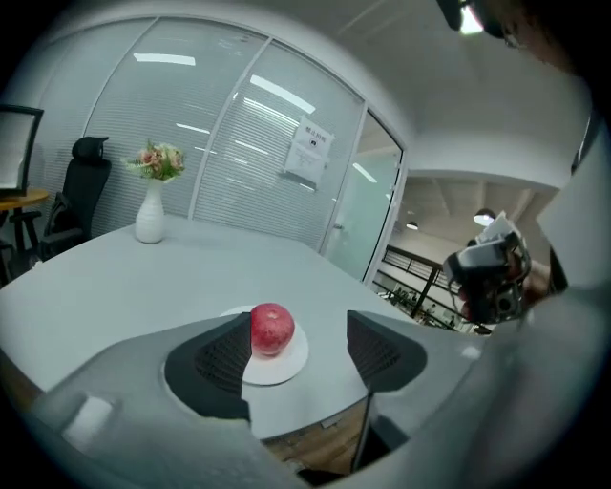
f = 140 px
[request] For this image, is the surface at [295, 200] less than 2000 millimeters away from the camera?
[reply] yep
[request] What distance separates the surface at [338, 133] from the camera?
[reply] 1123 millimeters
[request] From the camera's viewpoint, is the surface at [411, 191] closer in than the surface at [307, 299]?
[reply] nope
